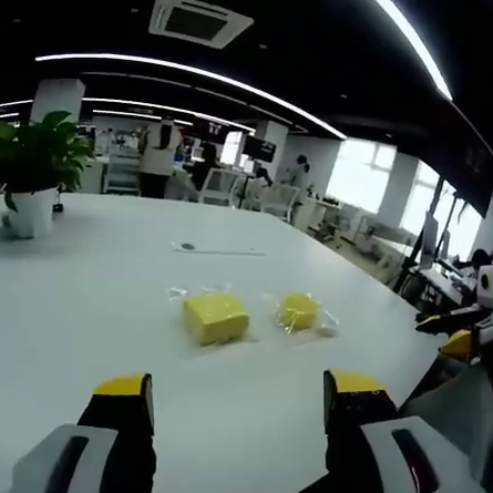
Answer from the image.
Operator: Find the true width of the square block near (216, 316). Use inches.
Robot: Just about 3.9 inches.
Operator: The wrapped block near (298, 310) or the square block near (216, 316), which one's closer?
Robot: Closer: the square block
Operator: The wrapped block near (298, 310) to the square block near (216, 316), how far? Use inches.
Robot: Around 6.5 inches.
